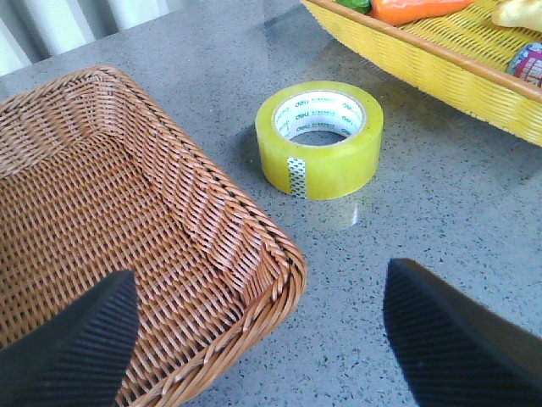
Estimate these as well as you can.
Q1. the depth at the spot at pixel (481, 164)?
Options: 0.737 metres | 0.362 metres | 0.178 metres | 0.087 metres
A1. 0.362 metres

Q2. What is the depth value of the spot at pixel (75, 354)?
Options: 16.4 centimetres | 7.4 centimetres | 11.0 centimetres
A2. 7.4 centimetres

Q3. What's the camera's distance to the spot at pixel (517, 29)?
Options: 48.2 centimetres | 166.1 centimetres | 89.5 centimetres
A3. 48.2 centimetres

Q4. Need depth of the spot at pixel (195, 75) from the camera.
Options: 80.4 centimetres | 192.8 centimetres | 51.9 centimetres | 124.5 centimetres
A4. 51.9 centimetres

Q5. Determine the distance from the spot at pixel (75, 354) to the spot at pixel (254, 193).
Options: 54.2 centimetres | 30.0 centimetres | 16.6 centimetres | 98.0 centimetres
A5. 30.0 centimetres

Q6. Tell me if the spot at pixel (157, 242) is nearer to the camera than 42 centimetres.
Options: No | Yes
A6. Yes

